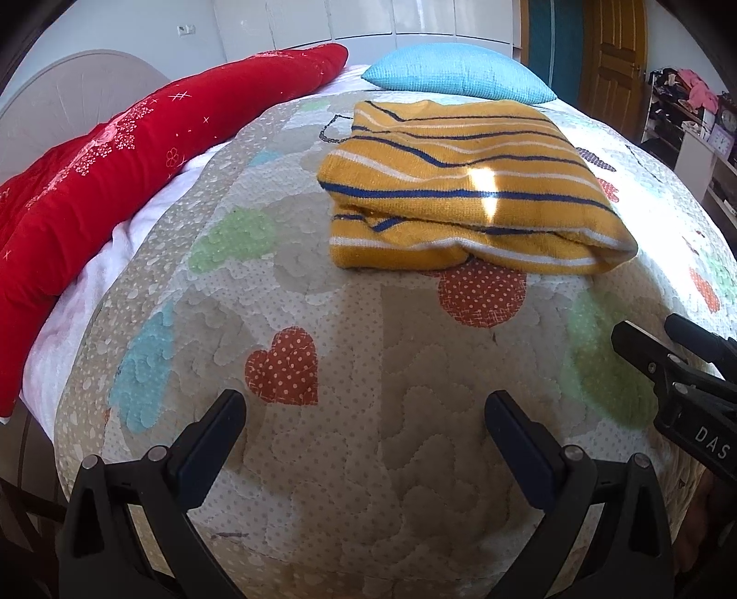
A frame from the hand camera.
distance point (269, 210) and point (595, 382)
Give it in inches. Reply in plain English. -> Just about 11.1 inches.
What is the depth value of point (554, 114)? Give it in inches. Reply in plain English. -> Point (554, 114) sits about 15.4 inches away.
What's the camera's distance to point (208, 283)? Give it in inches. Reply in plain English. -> Roughly 7.4 inches.
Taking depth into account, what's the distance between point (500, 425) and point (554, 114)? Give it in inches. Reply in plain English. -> Close to 25.5 inches.
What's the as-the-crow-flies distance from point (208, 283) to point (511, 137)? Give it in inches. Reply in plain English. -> Looks like 9.9 inches.
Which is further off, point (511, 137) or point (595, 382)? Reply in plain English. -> Point (511, 137) is farther.
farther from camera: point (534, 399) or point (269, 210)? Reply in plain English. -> I'd go with point (269, 210).
